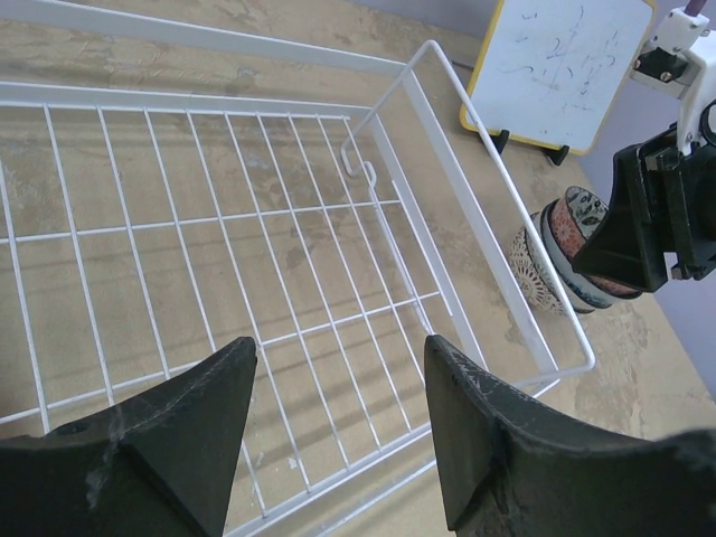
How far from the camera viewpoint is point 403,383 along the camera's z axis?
0.350m

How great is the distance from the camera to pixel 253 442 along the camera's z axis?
0.271m

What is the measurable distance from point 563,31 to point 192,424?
605 mm

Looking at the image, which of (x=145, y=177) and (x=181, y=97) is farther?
(x=145, y=177)

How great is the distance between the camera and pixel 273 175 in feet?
1.207

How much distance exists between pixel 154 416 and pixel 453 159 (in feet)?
0.925

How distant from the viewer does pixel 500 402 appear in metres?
0.088

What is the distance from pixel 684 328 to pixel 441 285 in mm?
513

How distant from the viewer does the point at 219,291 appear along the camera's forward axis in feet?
0.988

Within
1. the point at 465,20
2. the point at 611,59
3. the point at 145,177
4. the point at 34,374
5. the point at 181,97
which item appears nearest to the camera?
the point at 34,374

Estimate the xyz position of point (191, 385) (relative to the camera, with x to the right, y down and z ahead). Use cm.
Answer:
(-3.9, 2.6, 9.8)

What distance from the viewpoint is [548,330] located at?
48.0 centimetres

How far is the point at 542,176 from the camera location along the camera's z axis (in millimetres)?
621

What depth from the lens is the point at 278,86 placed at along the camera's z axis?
415 mm

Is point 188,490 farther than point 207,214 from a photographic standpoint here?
No

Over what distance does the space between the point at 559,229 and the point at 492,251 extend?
122mm

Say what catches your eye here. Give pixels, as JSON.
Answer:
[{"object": "shallow white wire-grid dish rack", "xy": [203, 213]}]

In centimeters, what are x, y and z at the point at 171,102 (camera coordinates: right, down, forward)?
(-12.5, -11.1, 28.1)
